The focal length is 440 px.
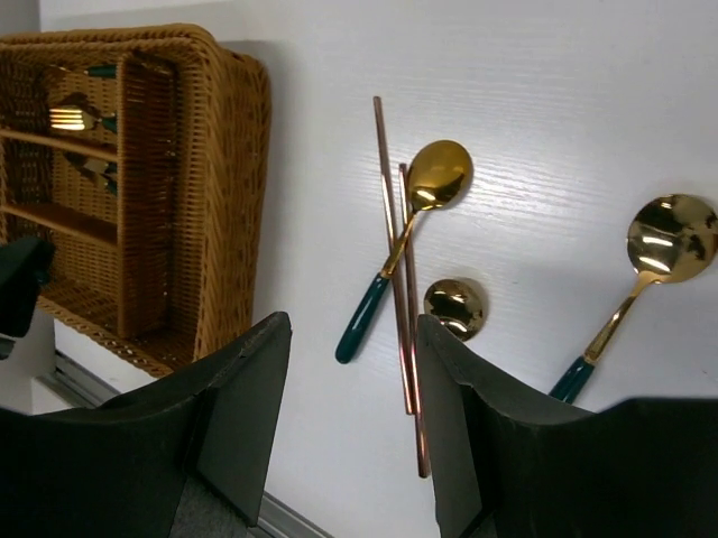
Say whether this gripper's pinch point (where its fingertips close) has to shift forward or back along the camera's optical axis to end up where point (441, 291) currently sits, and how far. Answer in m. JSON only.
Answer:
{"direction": "forward", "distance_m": 0.133}

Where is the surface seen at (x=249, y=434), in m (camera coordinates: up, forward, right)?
(-0.039, 0.102, -0.028)

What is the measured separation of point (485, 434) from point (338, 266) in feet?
0.936

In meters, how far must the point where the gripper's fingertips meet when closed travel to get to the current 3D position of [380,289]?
0.168

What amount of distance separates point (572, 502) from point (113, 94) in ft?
1.805

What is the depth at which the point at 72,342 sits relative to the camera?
0.618m

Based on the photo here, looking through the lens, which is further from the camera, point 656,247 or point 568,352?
point 568,352

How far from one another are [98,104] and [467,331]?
0.470 meters

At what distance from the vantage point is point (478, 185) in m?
0.277

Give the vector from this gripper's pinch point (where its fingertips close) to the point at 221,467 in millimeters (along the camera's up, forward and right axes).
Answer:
(-20, -65, -22)

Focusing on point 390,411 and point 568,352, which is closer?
point 568,352

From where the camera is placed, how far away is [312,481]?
0.393 m

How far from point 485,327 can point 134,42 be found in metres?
0.349

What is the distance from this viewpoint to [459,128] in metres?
0.279

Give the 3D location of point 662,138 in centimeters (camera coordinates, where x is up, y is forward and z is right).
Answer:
(6.5, 22.3, 15.0)

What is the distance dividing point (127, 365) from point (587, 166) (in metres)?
0.543

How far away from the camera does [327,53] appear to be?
1.065ft

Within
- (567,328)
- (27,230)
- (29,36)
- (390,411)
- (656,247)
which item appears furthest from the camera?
(27,230)

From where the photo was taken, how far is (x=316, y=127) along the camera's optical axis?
0.339 m

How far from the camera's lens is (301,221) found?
1.178 ft

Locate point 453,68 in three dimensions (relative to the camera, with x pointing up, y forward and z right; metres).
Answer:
(0.124, 0.276, 0.053)

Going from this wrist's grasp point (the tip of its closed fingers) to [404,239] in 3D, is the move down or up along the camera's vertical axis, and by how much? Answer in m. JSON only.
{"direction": "up", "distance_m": 0.037}

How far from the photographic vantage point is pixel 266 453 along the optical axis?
11.9cm

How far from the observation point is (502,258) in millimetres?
276

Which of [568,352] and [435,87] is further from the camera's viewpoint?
[435,87]

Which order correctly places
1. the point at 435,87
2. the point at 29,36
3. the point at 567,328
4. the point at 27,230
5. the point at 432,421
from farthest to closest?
the point at 27,230 → the point at 29,36 → the point at 435,87 → the point at 567,328 → the point at 432,421

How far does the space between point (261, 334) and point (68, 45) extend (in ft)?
1.420
